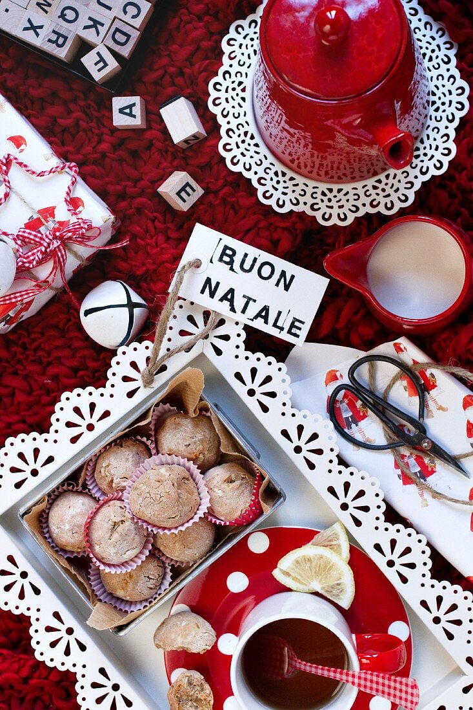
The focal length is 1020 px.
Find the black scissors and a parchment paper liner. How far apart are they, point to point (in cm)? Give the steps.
Black scissors: pixel (386, 406), depth ≈ 67.2 cm
Parchment paper liner: pixel (231, 451), depth ≈ 64.2 cm
Gap in the image plane ≈ 10.5 cm
Depth gap = 67.2 - 64.2 = 3.0 cm
Total distance = √(gap in the image plane² + depth gap²) = √(10.5² + 3.0²) = 10.9 cm
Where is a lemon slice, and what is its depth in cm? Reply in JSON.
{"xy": [317, 574], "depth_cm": 63.7}
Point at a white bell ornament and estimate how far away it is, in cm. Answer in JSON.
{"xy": [113, 314], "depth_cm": 67.0}
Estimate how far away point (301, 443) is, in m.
0.65
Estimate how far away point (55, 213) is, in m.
0.67
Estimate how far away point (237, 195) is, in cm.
70.1
